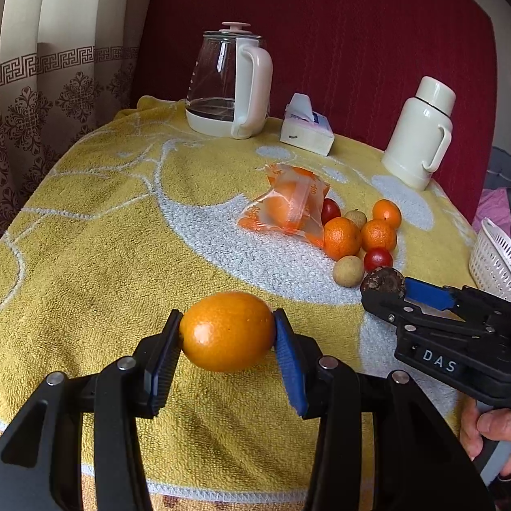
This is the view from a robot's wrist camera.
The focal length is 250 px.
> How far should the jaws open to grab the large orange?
about 4.0cm
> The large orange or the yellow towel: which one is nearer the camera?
the large orange
